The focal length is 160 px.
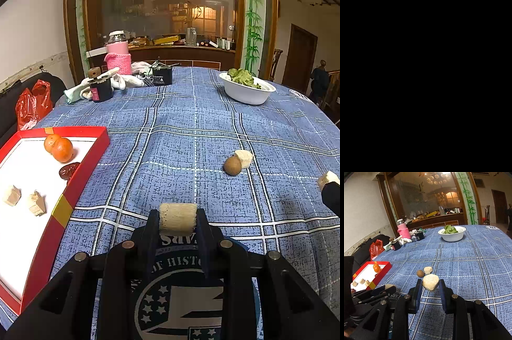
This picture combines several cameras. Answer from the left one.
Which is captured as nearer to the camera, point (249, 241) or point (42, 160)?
point (249, 241)

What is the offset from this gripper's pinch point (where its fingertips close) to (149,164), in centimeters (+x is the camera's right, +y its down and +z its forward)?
(-2.7, -4.2, 4.1)

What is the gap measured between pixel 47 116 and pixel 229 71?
43.4 centimetres

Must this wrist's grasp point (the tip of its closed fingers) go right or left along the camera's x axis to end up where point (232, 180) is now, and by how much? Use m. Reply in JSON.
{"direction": "right", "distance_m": 0.057}

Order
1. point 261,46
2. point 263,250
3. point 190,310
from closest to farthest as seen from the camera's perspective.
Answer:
point 190,310, point 263,250, point 261,46

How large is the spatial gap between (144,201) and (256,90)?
0.282 metres

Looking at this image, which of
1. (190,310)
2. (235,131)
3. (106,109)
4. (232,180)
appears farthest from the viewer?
(106,109)

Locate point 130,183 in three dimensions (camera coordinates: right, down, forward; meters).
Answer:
(-0.039, 0.013, 0.153)

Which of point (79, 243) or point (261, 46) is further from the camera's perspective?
point (261, 46)

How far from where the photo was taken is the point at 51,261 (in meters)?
0.091

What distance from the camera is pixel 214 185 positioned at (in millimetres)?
152

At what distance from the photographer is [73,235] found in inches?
4.47

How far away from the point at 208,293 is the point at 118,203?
0.341 ft

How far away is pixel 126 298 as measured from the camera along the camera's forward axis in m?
0.044

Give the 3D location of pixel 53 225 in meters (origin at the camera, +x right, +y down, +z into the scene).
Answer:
(-0.095, 0.045, 0.100)

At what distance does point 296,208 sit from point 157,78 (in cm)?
37.6

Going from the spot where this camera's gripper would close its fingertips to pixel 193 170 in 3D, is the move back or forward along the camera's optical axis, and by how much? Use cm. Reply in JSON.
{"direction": "forward", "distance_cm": 3.5}

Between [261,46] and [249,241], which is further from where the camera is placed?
[261,46]

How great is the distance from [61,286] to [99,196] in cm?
10.3

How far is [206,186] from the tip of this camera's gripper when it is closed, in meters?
0.042

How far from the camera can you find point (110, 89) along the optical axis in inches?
12.14

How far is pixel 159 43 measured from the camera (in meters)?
0.807

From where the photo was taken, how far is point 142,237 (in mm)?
84

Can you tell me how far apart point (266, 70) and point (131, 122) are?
108.6 centimetres

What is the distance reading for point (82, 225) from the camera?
0.121 meters

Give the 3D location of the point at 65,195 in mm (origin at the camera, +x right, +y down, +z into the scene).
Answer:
(-91, 21, 118)

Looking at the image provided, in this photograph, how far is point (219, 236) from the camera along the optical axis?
8.3 cm
